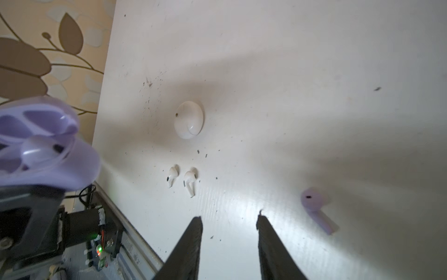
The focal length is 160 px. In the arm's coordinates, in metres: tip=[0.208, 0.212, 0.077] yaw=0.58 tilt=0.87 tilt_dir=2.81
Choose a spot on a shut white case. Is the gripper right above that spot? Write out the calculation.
Shut white case: pixel (189, 119)
Where the gripper would land: (270, 203)
Offset right in the image ≈ -0.097 m
Offset up in the image ≈ 0.090 m
Image right, in the arm's axes = (cos(yaw), sin(yaw)) = (cos(0.58), sin(0.58)) = (0.836, 0.548)
Image up, in the arm's axes = (-sin(yaw), cos(yaw)) = (-0.548, 0.836)
Move = offset right × image right + offset up × image up = -0.097 × (0.836, 0.548) + 0.090 × (-0.548, 0.836) = (-0.130, 0.022) m
Goal = tip + move = (0.208, 0.212) + (-0.130, 0.022) = (0.078, 0.234) m
Length of the move = √((-0.130)² + 0.022²) = 0.132 m
Lined up (within 0.02 m)? 0.132 ≥ 0.02, so no
